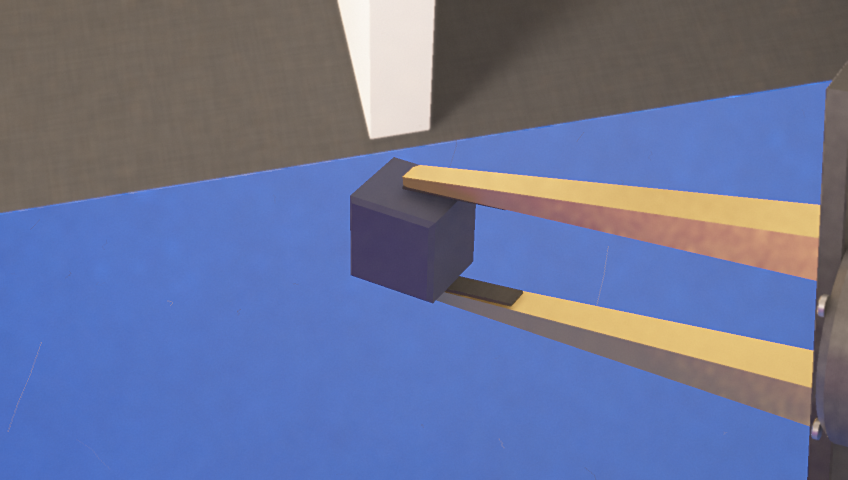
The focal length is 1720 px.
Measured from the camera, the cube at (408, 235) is 442 millimetres away.
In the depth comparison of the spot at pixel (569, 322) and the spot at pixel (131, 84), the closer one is the spot at pixel (569, 322).
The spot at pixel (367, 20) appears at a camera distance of 1560 millimetres.
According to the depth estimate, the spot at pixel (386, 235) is 446 millimetres from the camera.
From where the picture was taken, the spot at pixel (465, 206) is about 452 millimetres away.
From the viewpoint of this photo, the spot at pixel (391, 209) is 443 millimetres away.
